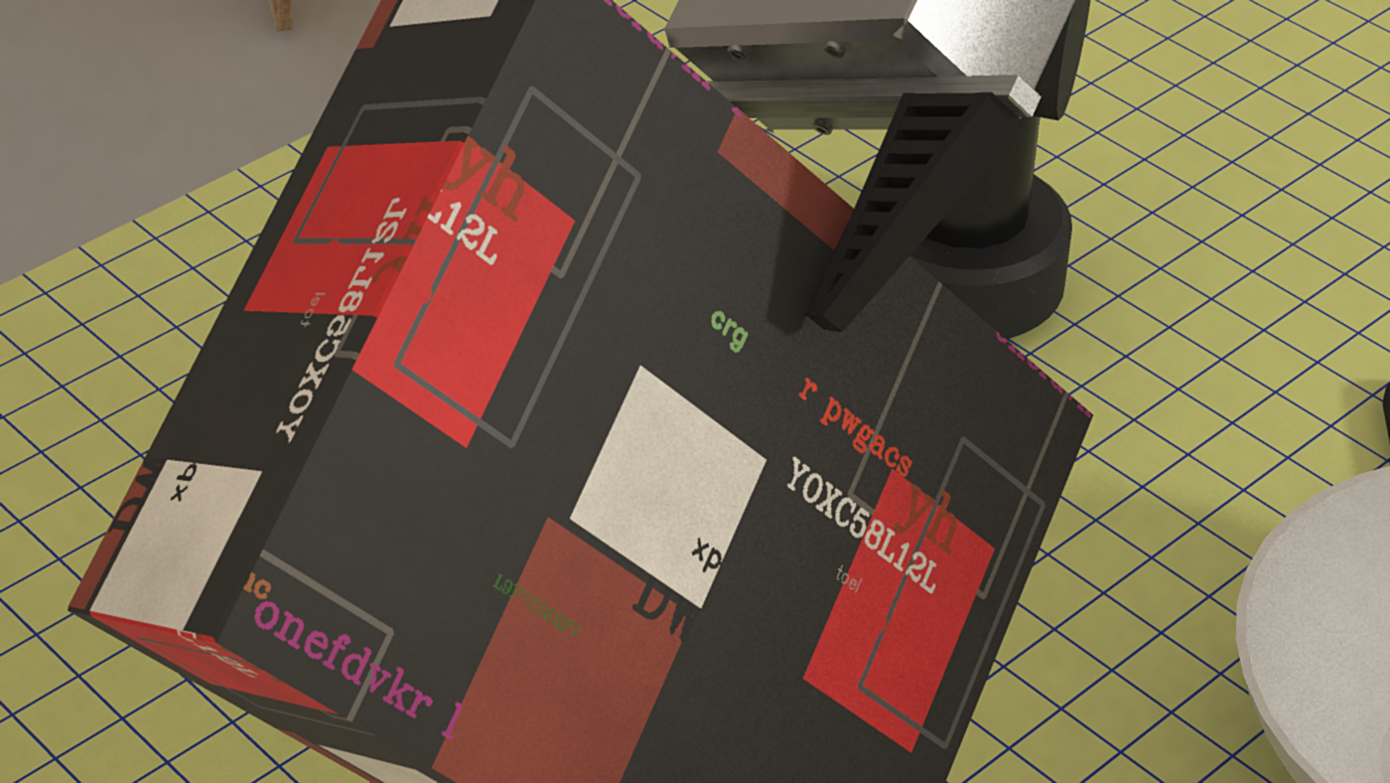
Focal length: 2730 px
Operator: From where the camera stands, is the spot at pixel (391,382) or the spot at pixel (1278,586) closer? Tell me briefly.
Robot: Pretty sure it's the spot at pixel (391,382).
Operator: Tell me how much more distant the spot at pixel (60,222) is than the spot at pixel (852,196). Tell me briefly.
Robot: The spot at pixel (60,222) is 106 cm farther back.
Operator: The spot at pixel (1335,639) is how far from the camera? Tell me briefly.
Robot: It's 86 cm away.
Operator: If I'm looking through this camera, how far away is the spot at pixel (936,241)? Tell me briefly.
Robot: 98 cm from the camera.
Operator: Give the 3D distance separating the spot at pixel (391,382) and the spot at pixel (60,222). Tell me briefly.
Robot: Just about 164 cm.
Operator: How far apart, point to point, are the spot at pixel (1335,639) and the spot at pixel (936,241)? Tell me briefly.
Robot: It's about 21 cm.
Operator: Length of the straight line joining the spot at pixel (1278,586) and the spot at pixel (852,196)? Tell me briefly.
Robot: It comes to 28 cm.
